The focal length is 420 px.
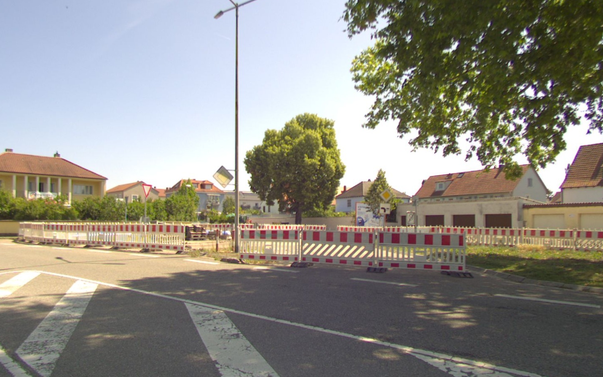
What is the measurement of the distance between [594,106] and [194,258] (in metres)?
14.0

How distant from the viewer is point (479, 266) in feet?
41.8

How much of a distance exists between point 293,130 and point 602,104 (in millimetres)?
31200

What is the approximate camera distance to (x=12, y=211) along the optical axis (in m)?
29.4

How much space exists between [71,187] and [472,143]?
51.0 metres

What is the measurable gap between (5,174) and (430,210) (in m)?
46.8

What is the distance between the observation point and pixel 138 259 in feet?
43.4

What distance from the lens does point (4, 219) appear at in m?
29.4

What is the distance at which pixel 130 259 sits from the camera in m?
13.2

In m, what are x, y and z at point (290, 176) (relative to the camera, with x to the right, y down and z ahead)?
(-1.14, -1.13, 41.88)

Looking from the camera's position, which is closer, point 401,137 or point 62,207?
point 401,137

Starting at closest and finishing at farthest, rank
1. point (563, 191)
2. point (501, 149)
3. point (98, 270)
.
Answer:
point (98, 270) < point (501, 149) < point (563, 191)

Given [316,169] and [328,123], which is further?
[328,123]

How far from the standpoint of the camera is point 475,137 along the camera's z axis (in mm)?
17758

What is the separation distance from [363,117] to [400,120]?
2.84m

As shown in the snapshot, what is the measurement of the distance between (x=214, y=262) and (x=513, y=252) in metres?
12.6

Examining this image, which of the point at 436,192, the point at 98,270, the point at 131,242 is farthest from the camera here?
the point at 436,192

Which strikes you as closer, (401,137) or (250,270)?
(250,270)

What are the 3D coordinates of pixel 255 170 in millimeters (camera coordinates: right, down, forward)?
(-4947, -1838, 44759)

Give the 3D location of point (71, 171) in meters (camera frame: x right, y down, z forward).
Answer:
(-30.03, -2.21, 52.71)

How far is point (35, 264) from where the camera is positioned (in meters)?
12.2

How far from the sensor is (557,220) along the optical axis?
107 feet

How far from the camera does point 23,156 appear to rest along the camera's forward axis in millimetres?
51278
